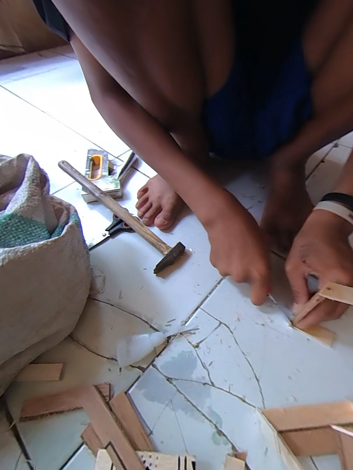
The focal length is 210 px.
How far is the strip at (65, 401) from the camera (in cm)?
24.4
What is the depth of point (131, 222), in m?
0.377
